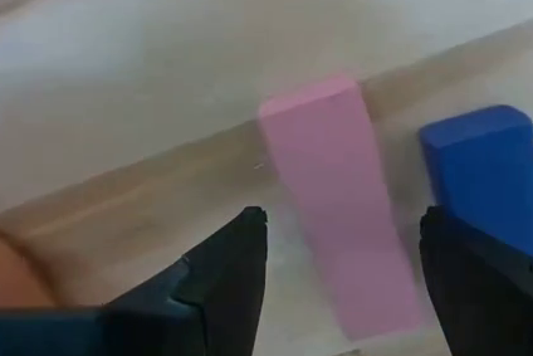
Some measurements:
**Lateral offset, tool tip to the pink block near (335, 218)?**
0.3 cm left

